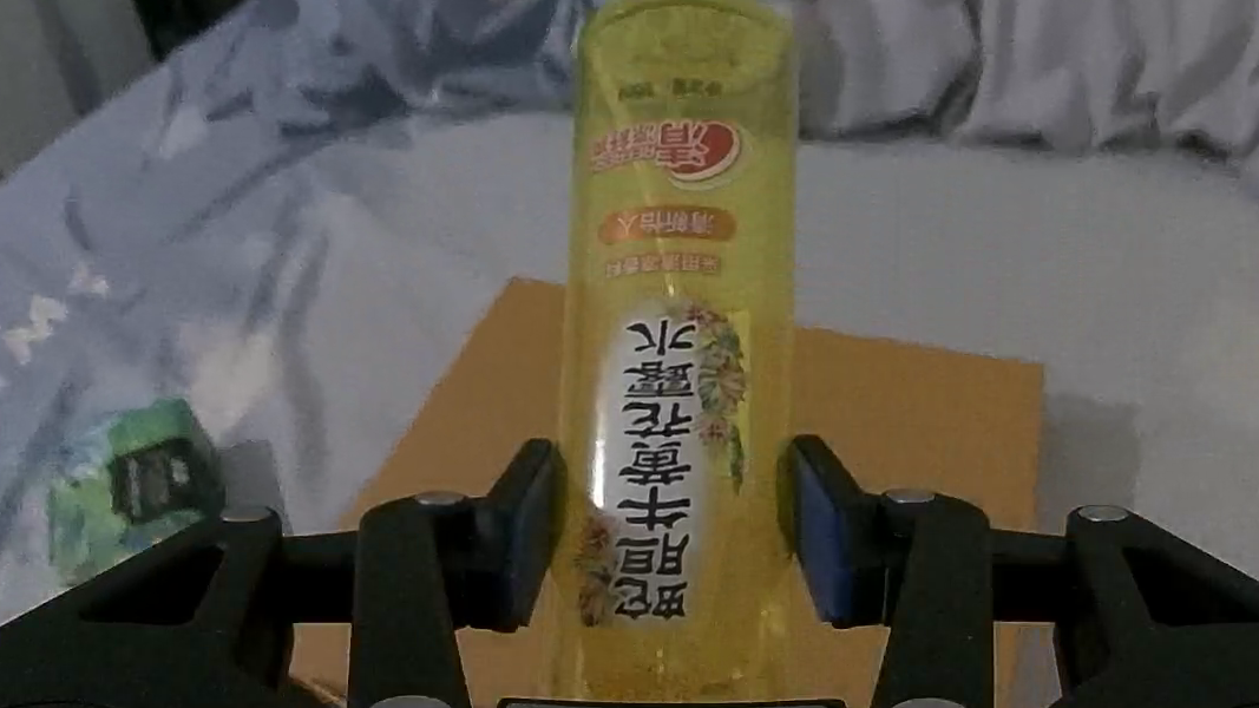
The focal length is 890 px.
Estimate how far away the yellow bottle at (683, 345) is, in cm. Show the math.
True span ≈ 3.4 cm
Opposite edges: (564, 344), (790, 347)
Span in pixels = sqrt((790 - 564)^2 + (347 - 344)^2) = 226 px
Distance from the camera = focal length * true span / span in pixels = 890 * 3.4 / 226 = 13.4 cm
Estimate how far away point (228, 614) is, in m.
0.067
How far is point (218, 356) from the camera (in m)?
0.522
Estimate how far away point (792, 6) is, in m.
0.587
